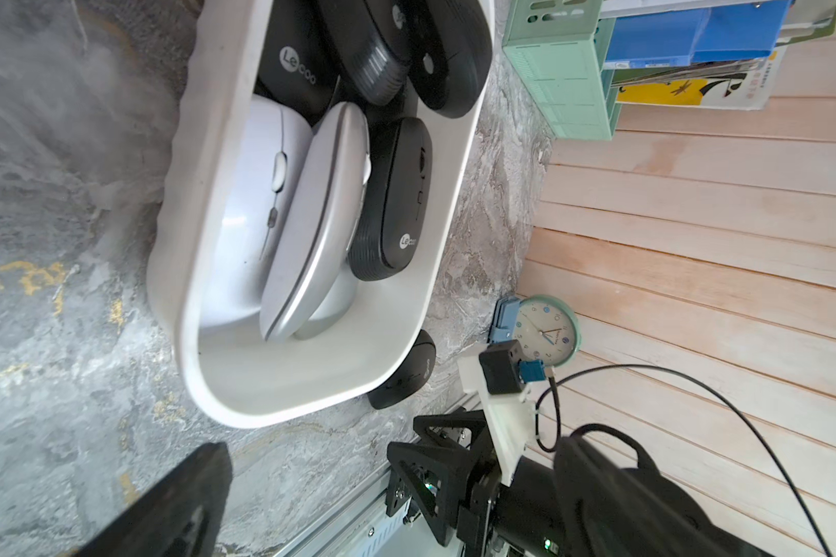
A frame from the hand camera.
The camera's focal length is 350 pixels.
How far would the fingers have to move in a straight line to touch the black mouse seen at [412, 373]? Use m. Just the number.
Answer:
0.241
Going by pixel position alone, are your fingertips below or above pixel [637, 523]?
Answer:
above
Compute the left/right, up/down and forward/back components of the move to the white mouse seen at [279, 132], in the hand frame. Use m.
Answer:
0.045 left; 0.067 up; 0.083 forward
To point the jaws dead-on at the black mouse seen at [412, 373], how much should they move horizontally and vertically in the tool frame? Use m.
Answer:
0.020 right; 0.154 down
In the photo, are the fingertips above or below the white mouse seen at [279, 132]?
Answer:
below
